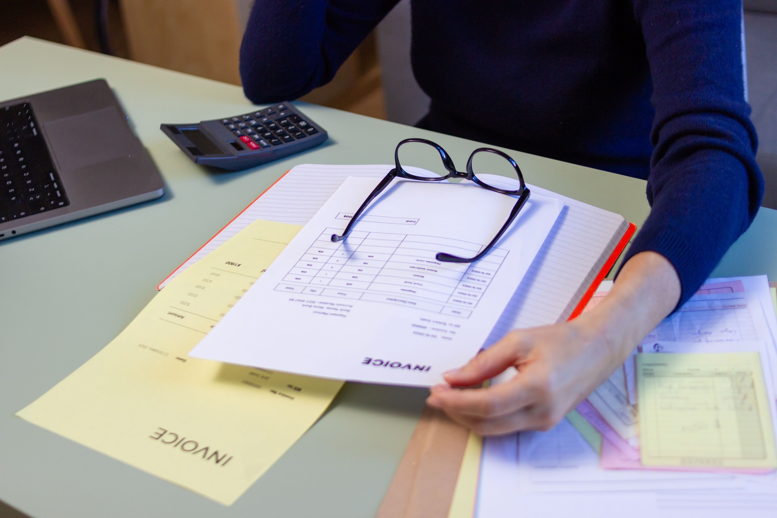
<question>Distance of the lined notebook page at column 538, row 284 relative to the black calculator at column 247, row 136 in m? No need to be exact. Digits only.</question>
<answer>0.41</answer>
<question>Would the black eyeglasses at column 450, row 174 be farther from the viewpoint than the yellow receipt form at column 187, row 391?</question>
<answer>yes</answer>
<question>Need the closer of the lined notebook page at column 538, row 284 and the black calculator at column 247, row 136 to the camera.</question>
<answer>lined notebook page</answer>
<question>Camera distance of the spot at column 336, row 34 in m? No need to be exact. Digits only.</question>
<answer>1.11</answer>
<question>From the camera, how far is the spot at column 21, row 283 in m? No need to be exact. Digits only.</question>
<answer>0.77</answer>
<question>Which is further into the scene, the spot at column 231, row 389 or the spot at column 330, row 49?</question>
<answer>spot at column 330, row 49</answer>
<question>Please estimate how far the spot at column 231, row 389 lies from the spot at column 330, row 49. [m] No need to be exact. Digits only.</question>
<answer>0.60</answer>
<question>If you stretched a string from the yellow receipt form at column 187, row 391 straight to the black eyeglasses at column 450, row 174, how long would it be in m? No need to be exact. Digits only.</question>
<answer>0.32</answer>
